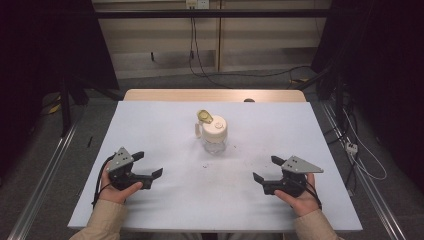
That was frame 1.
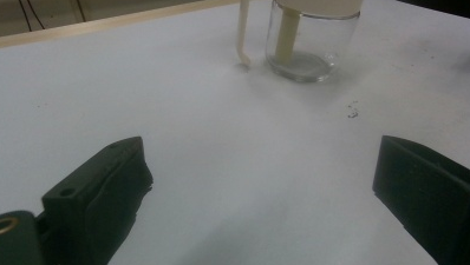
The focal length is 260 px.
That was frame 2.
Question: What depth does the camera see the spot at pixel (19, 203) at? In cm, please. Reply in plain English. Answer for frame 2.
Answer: In camera coordinates, the spot at pixel (19, 203) has a depth of 15.4 centimetres.

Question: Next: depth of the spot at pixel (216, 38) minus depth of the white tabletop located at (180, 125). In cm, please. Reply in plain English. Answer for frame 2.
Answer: Taking the white tabletop located at (180, 125) as the reference, the spot at pixel (216, 38) is farther away by 12.7 centimetres.

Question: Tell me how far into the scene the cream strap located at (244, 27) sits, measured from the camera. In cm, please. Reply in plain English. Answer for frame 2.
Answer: The cream strap located at (244, 27) sits 25.5 centimetres from the camera.

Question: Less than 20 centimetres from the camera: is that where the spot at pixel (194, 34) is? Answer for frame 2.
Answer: no

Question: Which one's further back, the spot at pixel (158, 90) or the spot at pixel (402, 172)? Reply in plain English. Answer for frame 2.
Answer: Looking at the spot at pixel (158, 90) and the spot at pixel (402, 172), the one further back is the spot at pixel (158, 90).

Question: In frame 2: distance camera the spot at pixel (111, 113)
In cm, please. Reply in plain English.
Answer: The distance between the lens and the spot at pixel (111, 113) is 21.8 centimetres.

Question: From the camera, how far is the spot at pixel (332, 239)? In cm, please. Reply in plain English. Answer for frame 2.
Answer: The spot at pixel (332, 239) lies at roughly 15.0 centimetres from the camera.

